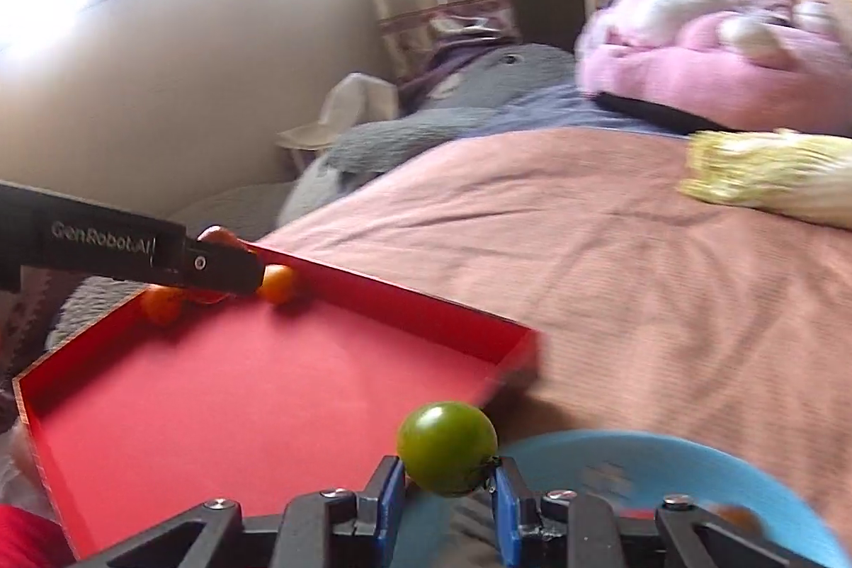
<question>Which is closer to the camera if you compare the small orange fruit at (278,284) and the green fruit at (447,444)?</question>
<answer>the green fruit</answer>
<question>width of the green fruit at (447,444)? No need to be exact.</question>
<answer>~28 mm</answer>
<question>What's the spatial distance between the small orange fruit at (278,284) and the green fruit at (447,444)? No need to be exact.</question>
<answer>~286 mm</answer>
